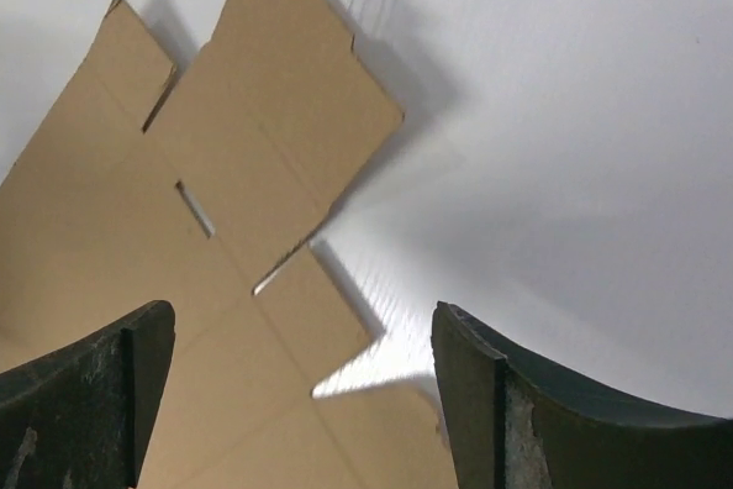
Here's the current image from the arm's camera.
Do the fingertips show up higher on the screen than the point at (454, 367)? Yes
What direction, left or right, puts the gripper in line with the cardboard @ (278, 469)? Left
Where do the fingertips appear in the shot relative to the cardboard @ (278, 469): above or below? Above
